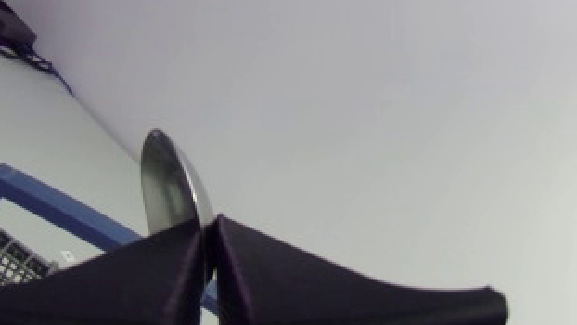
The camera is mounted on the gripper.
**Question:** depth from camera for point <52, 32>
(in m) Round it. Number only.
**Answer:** 0.96

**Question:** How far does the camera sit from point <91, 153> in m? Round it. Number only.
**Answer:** 0.75

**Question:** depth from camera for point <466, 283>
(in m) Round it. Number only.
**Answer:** 0.71

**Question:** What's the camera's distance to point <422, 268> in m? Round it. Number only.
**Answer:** 0.73

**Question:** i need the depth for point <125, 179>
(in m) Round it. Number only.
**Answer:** 0.76

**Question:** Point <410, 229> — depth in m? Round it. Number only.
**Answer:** 0.73

